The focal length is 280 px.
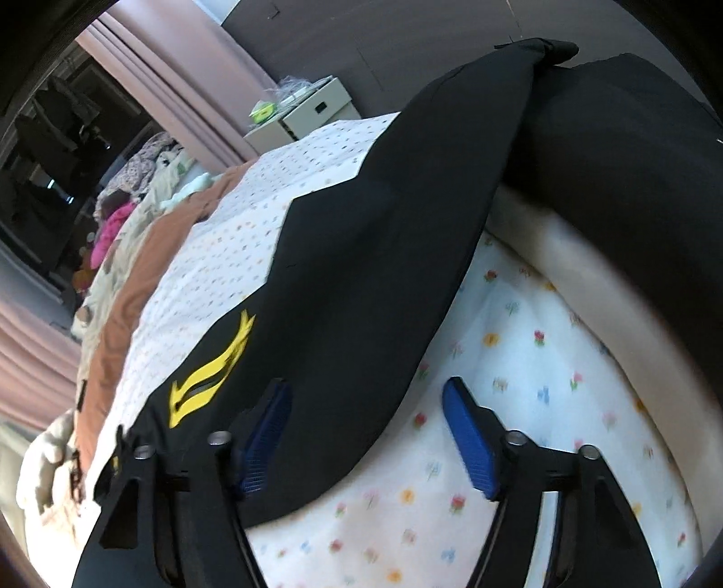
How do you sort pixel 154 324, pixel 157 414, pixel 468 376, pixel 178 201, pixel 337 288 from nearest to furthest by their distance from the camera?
pixel 468 376, pixel 337 288, pixel 157 414, pixel 154 324, pixel 178 201

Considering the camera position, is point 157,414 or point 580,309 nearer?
point 580,309

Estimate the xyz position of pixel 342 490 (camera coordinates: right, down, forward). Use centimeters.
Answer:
(-1.2, 9.2, 12.1)

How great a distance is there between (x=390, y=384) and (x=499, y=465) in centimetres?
6.4

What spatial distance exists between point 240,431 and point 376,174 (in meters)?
0.172

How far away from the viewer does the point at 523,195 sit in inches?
4.39

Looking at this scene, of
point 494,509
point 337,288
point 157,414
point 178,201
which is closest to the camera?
point 494,509

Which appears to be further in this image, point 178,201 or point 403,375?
point 178,201

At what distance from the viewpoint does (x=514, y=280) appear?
0.124 meters

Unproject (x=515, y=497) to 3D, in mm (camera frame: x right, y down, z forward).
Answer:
(33, 40, 44)

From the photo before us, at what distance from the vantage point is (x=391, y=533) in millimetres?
99

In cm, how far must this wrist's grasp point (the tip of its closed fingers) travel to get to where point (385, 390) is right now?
1.5

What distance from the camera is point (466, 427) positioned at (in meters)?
0.077

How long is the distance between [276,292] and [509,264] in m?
0.134

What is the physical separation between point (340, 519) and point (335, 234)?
162mm

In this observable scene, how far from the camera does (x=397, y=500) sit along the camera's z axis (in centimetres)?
10.6

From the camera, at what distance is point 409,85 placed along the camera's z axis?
88.6cm

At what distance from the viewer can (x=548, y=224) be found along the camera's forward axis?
10.1cm

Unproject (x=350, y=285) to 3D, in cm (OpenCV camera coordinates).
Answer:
(-0.8, -1.4, 15.2)

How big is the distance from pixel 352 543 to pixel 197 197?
75.0 centimetres

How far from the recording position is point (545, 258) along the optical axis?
109 mm

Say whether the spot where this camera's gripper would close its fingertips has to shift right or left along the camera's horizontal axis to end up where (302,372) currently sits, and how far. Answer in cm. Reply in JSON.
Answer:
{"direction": "left", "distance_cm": 3.6}

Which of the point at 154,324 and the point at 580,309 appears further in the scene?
the point at 154,324

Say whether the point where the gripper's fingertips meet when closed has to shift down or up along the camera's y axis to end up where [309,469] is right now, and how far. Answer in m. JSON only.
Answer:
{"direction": "down", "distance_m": 0.045}

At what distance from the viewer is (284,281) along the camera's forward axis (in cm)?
16.3

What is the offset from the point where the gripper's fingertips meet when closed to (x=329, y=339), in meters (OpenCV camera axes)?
(-0.020, -0.021, 0.018)
